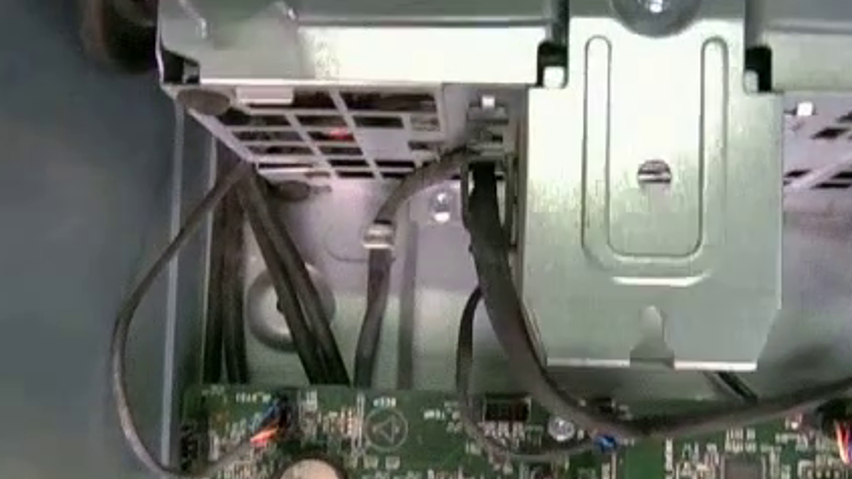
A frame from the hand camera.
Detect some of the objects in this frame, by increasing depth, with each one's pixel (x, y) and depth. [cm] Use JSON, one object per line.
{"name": "black cable", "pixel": [447, 166], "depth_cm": 20.6}
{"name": "black cable", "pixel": [552, 453], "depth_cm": 22.8}
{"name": "black cable", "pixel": [727, 382], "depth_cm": 23.3}
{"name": "black cable", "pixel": [213, 366], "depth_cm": 24.4}
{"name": "black cable", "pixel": [301, 306], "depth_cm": 24.5}
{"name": "black cable", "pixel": [233, 312], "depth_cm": 24.9}

